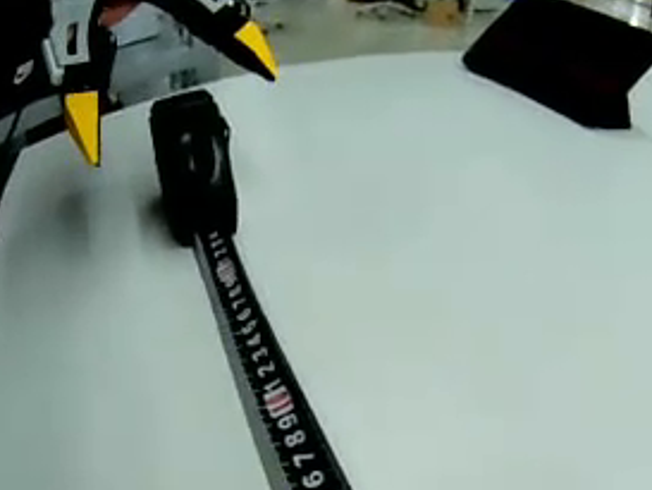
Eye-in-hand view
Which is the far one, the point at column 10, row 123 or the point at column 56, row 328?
point at column 10, row 123

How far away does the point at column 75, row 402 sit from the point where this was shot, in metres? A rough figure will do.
0.22

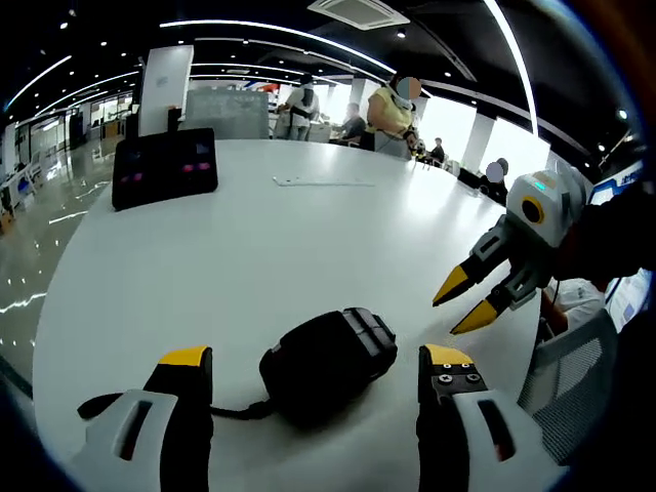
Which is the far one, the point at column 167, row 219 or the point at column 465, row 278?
point at column 167, row 219

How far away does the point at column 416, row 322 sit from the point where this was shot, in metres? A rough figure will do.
0.24

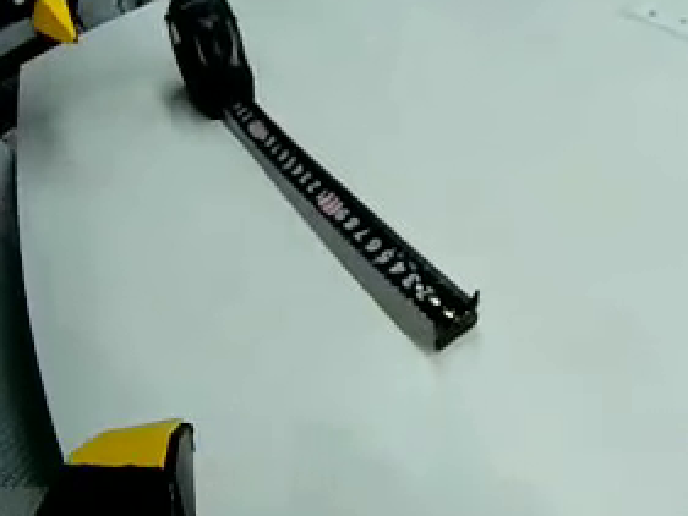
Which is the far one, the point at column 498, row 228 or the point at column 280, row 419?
point at column 498, row 228

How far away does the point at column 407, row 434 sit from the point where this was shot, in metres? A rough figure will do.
0.20

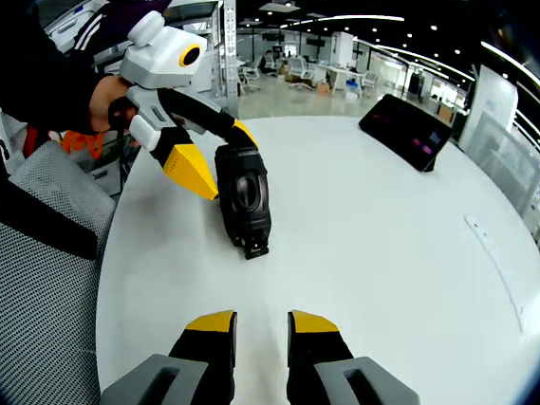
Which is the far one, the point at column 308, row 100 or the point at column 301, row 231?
point at column 308, row 100

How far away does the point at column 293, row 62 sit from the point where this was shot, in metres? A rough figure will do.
3.36

